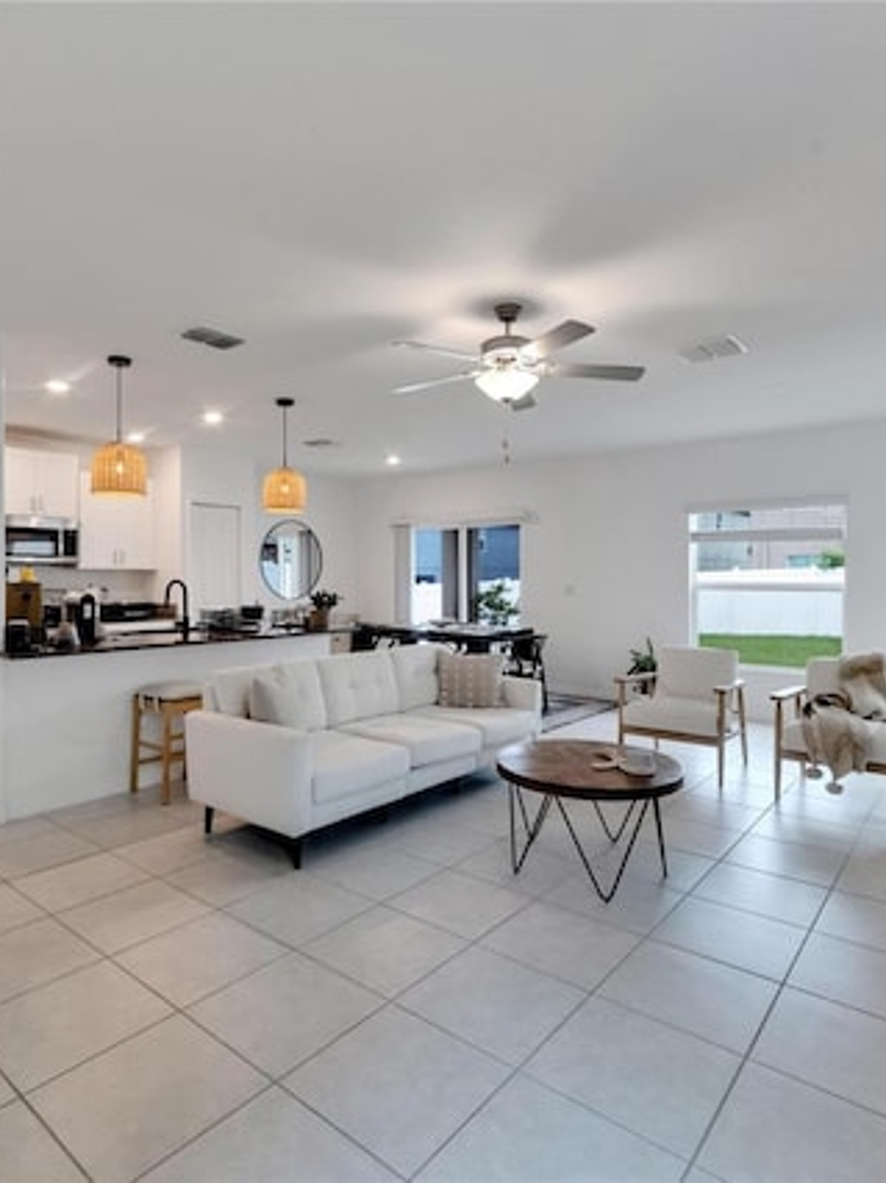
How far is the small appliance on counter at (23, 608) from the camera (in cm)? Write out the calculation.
Opposite edges: (34, 580), (34, 637)
Physical size ≈ 32.6 cm
Size in pixels = 637 - 580 = 57 px
Focal length ≈ 730 px
Distance = focal length * physical size / size in pixels = 730 * 32.6 / 57 = 417.5 cm
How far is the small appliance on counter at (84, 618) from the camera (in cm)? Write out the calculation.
Opposite edges: (82, 592), (84, 651)
Physical size ≈ 36.2 cm
Size in pixels = sqrt((84 - 82)^2 + (651 - 592)^2) = 59 px
Distance = focal length * physical size / size in pixels = 730 * 36.2 / 59 = 447.9 cm
